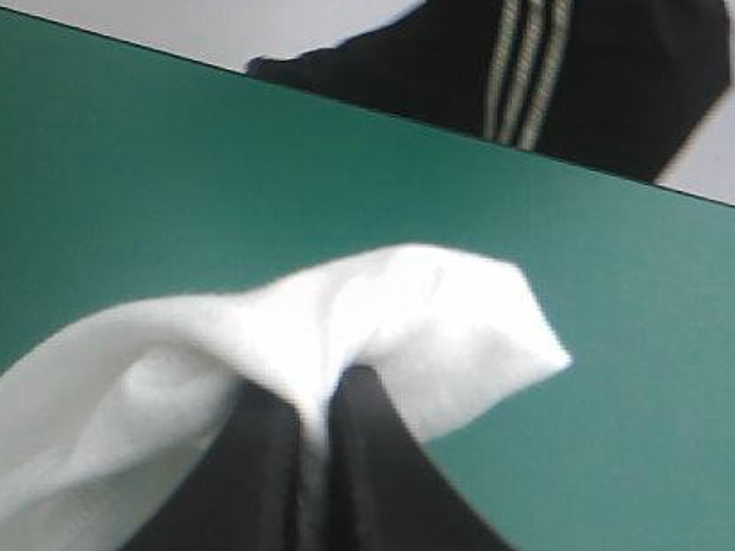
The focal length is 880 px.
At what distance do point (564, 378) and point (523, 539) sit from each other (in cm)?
7.5

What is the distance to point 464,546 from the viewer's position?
0.263 feet

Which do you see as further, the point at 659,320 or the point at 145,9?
the point at 145,9

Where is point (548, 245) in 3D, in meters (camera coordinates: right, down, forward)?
(0.088, -0.015, 0.438)

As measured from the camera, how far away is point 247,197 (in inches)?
16.17

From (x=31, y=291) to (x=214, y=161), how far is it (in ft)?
0.35

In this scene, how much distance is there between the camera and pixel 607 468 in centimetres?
38.1

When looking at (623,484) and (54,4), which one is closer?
(623,484)

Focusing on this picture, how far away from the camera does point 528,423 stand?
0.38 metres

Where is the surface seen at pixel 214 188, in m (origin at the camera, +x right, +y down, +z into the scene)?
(-0.072, -0.041, 0.409)

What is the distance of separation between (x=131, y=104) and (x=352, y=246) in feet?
0.43

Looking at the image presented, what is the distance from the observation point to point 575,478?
375mm

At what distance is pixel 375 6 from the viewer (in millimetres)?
1625

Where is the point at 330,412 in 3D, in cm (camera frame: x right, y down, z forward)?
(-0.4, 1.6, 10.6)

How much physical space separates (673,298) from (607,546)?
0.431ft

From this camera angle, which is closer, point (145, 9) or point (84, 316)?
point (84, 316)

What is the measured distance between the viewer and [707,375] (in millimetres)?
418

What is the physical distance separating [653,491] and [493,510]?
0.07 m

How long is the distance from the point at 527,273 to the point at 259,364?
32.8 centimetres

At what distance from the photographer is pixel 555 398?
0.39 metres

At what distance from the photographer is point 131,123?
0.42 m
